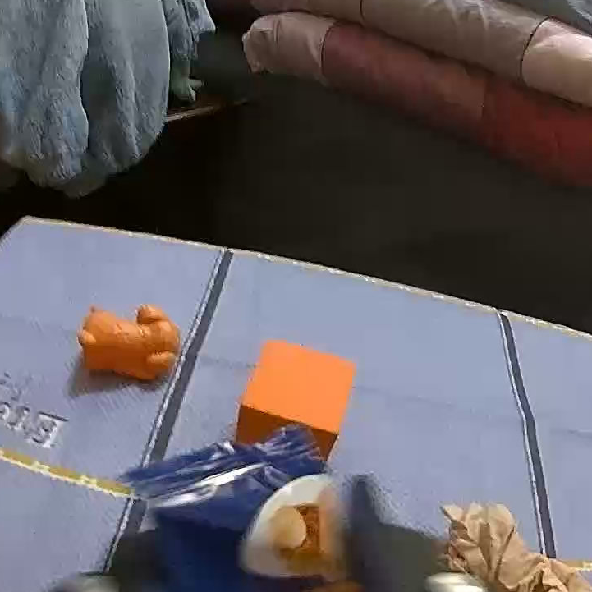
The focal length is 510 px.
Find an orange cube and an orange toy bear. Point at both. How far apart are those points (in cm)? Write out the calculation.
Orange cube: at (295, 396), depth ≈ 17.5 cm
Orange toy bear: at (129, 344), depth ≈ 20.5 cm
Difference in the image plane ≈ 7.1 cm
Depth difference = 20.5 - 17.5 = 3.0 cm
Distance = √(difference in the image plane² + depth difference²) = √(7.1² + 3.0²) = 7.7 cm
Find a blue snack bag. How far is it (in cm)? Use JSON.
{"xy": [264, 581], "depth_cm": 9.8}
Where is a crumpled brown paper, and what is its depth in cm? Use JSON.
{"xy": [511, 557], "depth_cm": 13.9}
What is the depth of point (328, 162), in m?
0.62
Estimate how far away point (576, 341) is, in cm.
27.9
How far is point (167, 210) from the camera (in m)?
0.76
